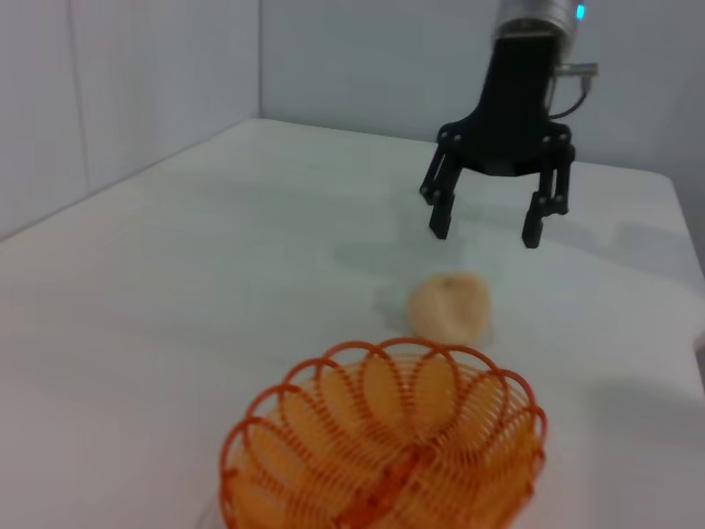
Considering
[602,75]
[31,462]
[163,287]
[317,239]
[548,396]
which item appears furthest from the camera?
[602,75]

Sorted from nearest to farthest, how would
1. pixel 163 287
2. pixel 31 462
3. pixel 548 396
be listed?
pixel 31 462, pixel 548 396, pixel 163 287

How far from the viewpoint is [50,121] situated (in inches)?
23.91

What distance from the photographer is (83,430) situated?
38.0 centimetres

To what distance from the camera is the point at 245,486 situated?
32.0cm

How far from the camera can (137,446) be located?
0.371 meters

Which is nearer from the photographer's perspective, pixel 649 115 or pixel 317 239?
pixel 317 239

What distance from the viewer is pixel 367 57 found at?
908 millimetres

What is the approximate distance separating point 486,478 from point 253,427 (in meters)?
0.124

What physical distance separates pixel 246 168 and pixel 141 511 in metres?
0.521

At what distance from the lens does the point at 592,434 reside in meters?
0.406

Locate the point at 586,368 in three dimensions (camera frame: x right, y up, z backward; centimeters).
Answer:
(16.7, -7.0, -46.7)

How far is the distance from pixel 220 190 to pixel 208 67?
0.202 m

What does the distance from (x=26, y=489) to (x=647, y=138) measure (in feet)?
2.595

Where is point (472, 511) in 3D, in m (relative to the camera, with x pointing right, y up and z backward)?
(0.062, -0.120, -0.332)

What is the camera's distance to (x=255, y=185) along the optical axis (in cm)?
74.3

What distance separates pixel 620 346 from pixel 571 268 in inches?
4.95

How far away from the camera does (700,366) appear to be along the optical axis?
0.488m

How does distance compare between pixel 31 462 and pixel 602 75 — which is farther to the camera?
pixel 602 75

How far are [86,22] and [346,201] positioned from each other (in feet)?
0.985

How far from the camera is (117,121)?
0.694m

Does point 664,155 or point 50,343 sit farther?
point 664,155

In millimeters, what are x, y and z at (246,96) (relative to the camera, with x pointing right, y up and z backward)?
(-139, 240, -943)
